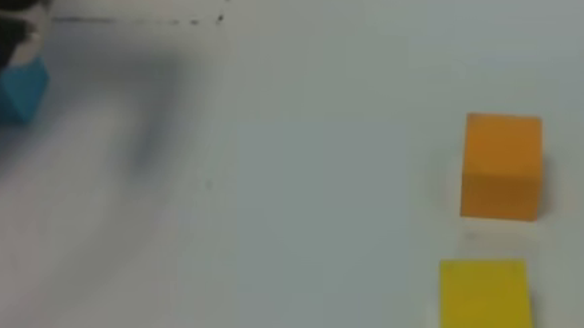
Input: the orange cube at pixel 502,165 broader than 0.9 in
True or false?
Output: true
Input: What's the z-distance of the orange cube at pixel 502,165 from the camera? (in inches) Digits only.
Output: 15.8
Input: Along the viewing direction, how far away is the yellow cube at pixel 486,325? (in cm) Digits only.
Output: 35.1
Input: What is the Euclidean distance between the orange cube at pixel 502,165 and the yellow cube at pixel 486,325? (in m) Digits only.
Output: 0.089
